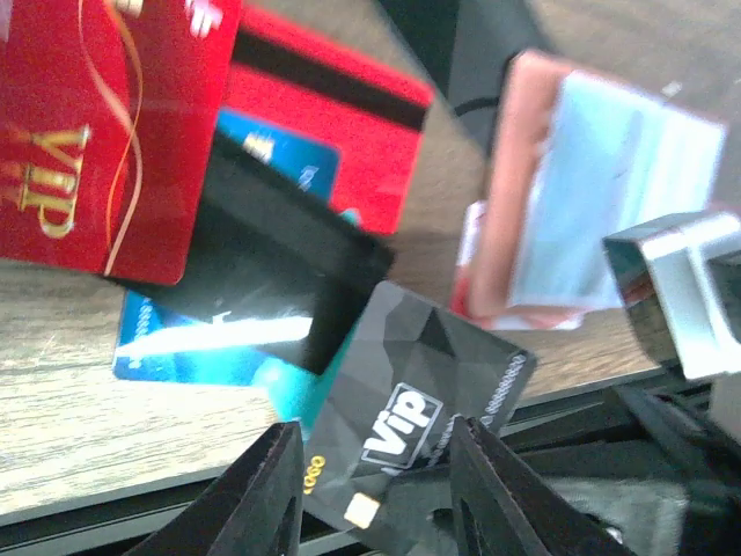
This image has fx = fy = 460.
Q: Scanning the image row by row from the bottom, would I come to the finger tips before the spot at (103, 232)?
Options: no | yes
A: yes
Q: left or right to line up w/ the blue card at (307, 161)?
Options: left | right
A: left
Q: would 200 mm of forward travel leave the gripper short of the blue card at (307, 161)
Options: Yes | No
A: No
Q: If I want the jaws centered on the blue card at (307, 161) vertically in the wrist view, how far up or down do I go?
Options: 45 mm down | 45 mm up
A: 45 mm up
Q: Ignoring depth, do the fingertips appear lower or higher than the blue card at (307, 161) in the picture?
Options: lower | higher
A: lower
